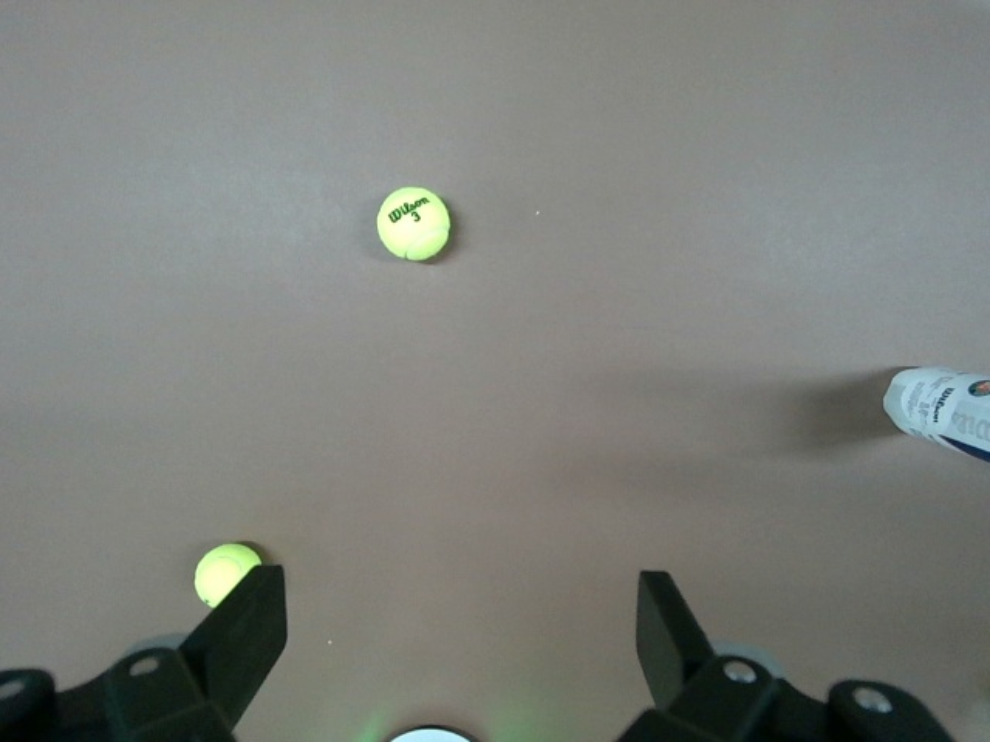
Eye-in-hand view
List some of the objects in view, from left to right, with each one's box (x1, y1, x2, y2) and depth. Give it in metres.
yellow tennis ball: [195, 544, 261, 608], 0.616 m
yellow tennis ball: [377, 187, 450, 261], 0.554 m
white bottle: [883, 368, 990, 462], 0.548 m

